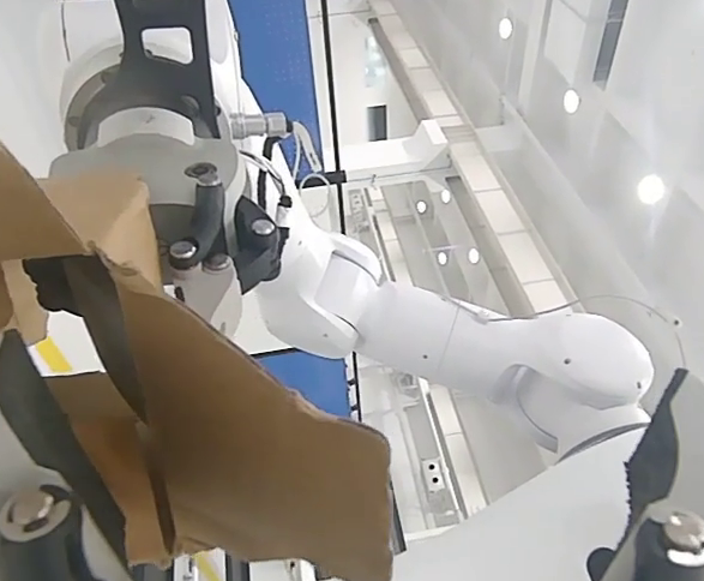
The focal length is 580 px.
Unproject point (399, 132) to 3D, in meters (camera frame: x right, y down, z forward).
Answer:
(0.584, -1.901, 7.140)

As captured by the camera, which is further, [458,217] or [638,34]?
[458,217]

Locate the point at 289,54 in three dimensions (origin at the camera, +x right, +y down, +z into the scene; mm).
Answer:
(-308, -1165, 2959)

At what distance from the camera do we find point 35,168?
83.47 inches

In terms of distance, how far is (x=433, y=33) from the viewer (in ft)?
24.148

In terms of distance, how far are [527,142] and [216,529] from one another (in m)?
6.509

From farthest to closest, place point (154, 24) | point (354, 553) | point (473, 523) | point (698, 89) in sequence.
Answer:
point (698, 89) → point (473, 523) → point (154, 24) → point (354, 553)

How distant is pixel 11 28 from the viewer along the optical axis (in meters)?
2.128

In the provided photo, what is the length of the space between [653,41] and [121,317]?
549.7cm

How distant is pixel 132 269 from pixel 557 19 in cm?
631.6

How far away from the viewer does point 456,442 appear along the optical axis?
5451 millimetres

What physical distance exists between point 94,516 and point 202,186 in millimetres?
133

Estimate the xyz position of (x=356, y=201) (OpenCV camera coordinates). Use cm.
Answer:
(6.0, -106.7, 706.3)

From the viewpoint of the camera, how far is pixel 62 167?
8.73 inches

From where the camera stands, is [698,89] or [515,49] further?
[515,49]

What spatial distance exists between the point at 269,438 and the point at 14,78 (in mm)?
2432

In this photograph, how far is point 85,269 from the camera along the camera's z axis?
0.112 meters

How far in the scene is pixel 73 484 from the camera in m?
0.091

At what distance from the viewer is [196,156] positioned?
0.229 metres

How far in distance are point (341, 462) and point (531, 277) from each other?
237.13 inches

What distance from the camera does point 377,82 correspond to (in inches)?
276.58

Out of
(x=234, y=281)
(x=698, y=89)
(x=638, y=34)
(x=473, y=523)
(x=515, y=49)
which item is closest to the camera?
(x=234, y=281)
